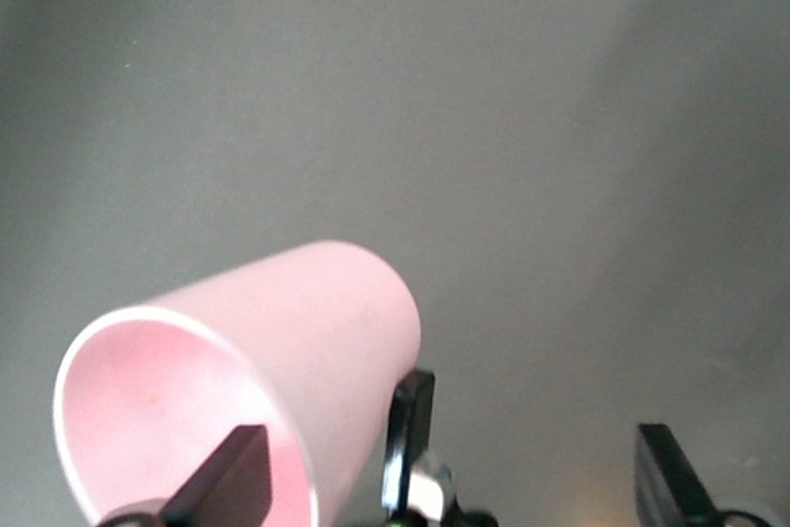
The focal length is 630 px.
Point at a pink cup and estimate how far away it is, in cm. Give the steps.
Location: (299, 340)
Edges: (93, 323), (362, 465)
Span in pixels = √((362 − 93)² + (465 − 323)²) = 304 px
True span ≈ 7.7 cm
Distance = focal length × true span / span in pixels = 630 × 7.7 / 304 = 16.0 cm
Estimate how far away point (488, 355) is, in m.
0.667
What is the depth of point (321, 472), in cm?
14.5
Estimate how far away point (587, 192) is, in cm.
58.8
